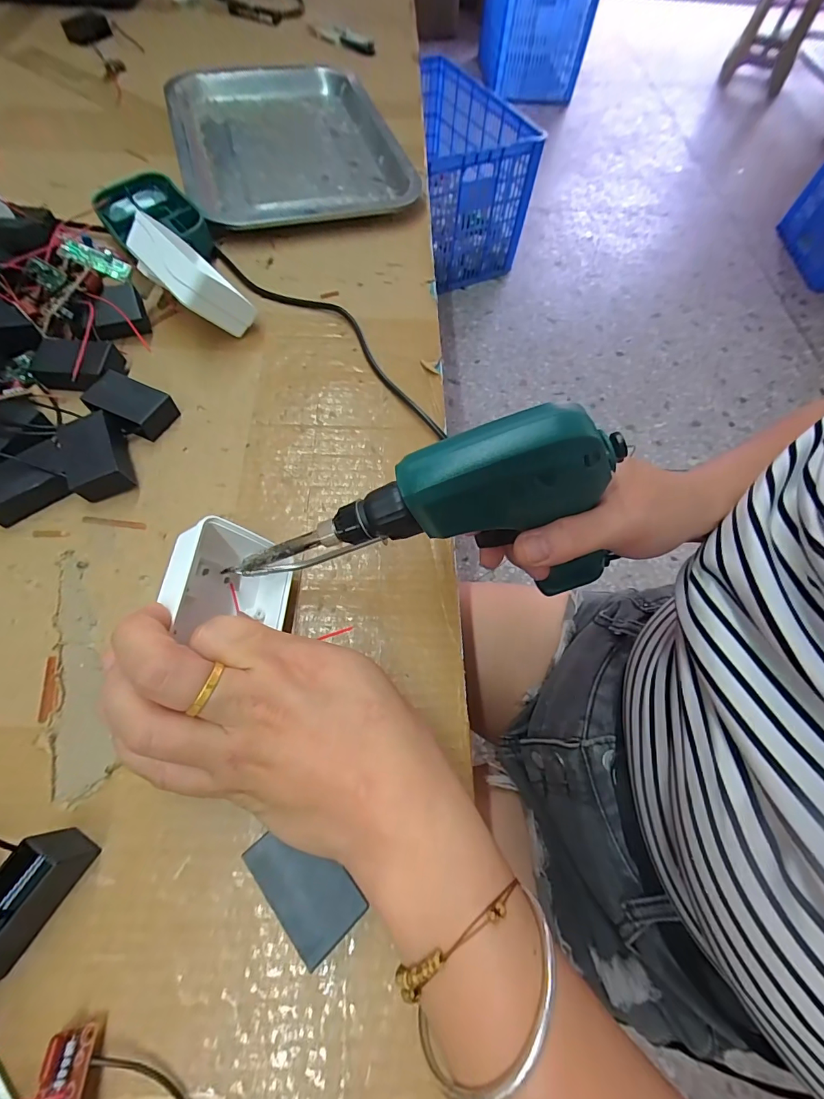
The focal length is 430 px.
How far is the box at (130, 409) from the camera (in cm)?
28.1
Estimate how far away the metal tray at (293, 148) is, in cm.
43.9
